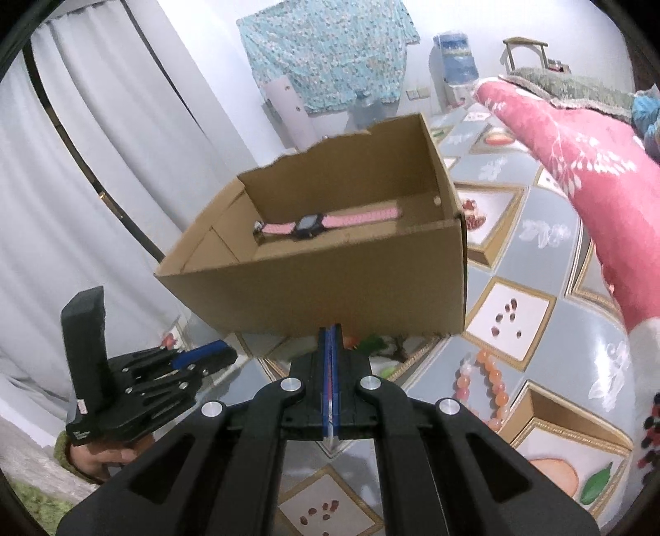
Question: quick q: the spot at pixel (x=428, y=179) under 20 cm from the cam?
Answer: no

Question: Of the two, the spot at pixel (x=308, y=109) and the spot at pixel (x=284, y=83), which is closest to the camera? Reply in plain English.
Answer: Between the spot at pixel (x=308, y=109) and the spot at pixel (x=284, y=83), the one closer to the camera is the spot at pixel (x=284, y=83).

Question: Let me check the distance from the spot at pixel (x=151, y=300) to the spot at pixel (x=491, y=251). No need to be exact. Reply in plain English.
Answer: The distance from the spot at pixel (x=151, y=300) to the spot at pixel (x=491, y=251) is 147 cm.

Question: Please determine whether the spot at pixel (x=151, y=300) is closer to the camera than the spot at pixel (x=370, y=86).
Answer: yes

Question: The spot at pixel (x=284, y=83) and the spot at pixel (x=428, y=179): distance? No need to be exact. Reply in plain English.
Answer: The distance of the spot at pixel (x=284, y=83) from the spot at pixel (x=428, y=179) is about 185 cm.

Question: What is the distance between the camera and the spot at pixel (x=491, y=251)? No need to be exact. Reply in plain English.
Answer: The distance from the camera to the spot at pixel (x=491, y=251) comes out to 21 cm.

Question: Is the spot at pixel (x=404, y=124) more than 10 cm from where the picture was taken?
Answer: yes

